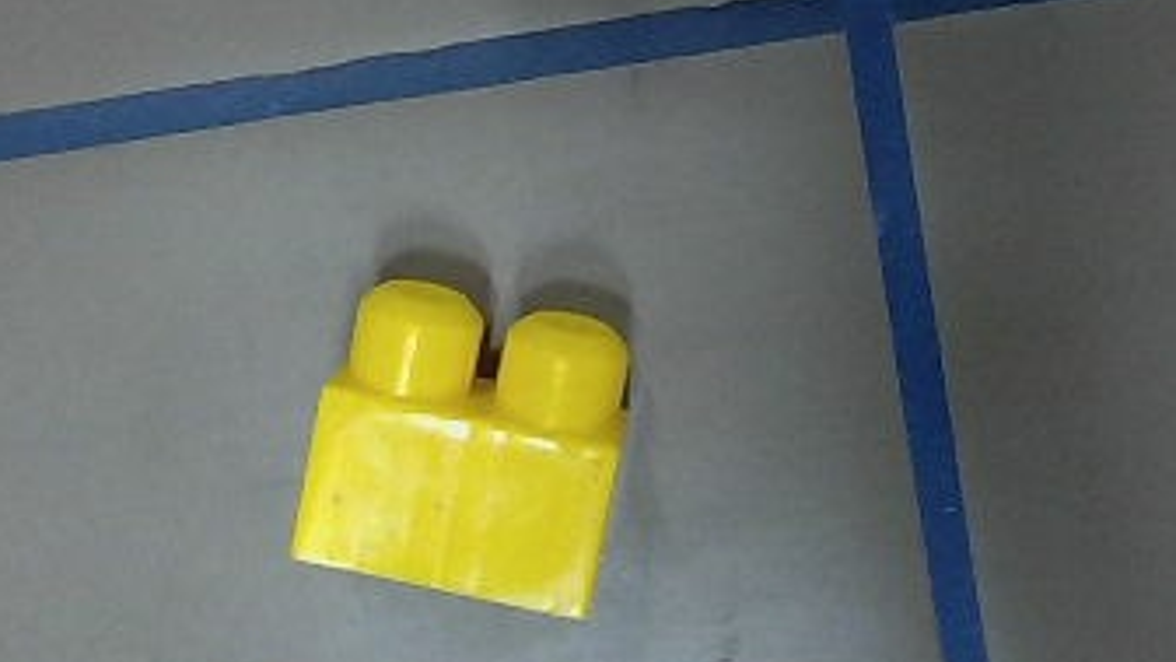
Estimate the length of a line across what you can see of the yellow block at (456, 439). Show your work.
Real span ≈ 6.3 cm
Edge pixels: (316, 410), (617, 474)
Apparent span = sqrt((617 - 316)^2 + (474 - 410)^2) = 308 px
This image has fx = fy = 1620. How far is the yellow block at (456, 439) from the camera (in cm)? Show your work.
Distance = focal length * real span / apparent span = 1620 * 6.3 / 308 = 33.1 cm
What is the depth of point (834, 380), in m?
0.350
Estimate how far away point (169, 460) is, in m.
0.356
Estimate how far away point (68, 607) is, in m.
0.360
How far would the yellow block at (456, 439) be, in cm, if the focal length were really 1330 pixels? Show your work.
Distance = focal length * real span / apparent span = 1330 * 6.3 / 308 = 27.2 cm
